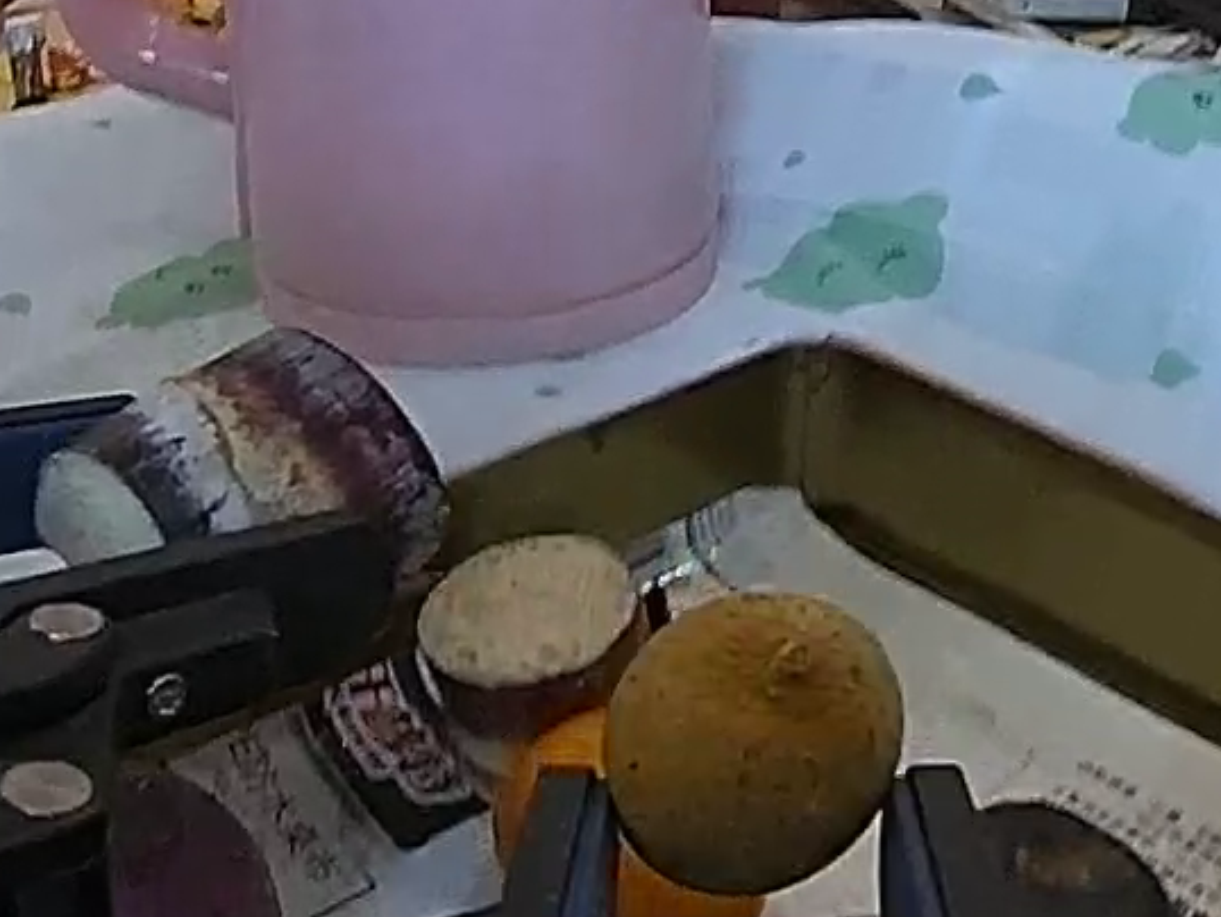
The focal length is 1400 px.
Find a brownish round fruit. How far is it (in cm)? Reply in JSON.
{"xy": [750, 725], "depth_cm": 11.3}
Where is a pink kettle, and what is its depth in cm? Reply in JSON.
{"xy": [461, 69], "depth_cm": 32.8}
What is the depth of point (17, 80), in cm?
168.3
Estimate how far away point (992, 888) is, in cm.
10.1
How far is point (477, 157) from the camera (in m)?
0.34
